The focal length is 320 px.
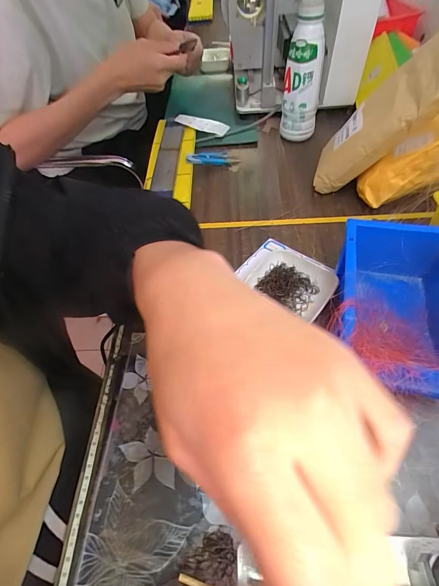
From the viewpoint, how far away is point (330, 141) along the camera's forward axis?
543mm

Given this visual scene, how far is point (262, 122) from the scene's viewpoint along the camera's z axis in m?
0.68

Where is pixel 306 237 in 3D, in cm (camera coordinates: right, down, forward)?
(13.1, -8.3, 48.1)

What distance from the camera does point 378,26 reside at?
0.70m

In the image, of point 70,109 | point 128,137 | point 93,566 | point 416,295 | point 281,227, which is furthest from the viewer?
point 128,137

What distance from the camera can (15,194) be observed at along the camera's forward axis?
246mm

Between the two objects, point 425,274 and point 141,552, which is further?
point 425,274

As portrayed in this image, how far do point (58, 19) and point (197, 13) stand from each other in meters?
0.76

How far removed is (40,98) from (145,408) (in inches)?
23.83

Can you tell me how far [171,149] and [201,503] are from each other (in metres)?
0.56

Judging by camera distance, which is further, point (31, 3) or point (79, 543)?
point (31, 3)

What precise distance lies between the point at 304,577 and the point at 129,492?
10.29 inches

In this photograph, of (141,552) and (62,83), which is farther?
(62,83)

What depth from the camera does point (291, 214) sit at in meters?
0.50

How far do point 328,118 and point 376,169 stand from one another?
29.3cm

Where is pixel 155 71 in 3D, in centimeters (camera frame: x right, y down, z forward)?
(-11.6, -39.8, 58.1)

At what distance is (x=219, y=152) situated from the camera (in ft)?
1.99

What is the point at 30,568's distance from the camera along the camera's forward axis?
325 mm

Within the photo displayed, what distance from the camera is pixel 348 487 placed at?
0.295ft

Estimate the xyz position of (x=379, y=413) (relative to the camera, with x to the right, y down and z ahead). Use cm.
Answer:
(5.9, 4.5, 11.7)

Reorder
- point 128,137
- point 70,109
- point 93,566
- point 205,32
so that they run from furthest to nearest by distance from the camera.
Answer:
point 205,32
point 128,137
point 70,109
point 93,566

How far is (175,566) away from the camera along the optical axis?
0.25 meters

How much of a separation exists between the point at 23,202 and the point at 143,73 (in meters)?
0.45
